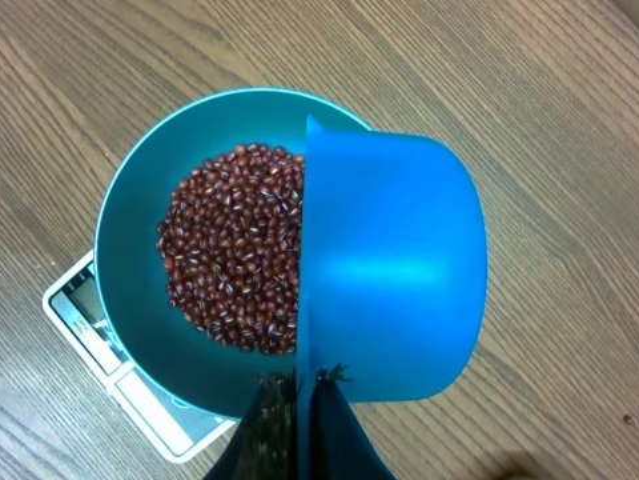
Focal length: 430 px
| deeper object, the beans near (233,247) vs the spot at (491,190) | The spot at (491,190). |
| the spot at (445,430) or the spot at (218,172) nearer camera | The spot at (218,172). |
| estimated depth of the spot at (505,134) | 32.9 cm. |
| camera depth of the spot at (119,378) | 29.2 cm. |
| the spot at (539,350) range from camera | 32.4 cm. |
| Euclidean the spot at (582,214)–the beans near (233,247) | 26.3 cm. |
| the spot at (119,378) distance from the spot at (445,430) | 23.5 cm. |
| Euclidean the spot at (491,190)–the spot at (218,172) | 20.2 cm. |
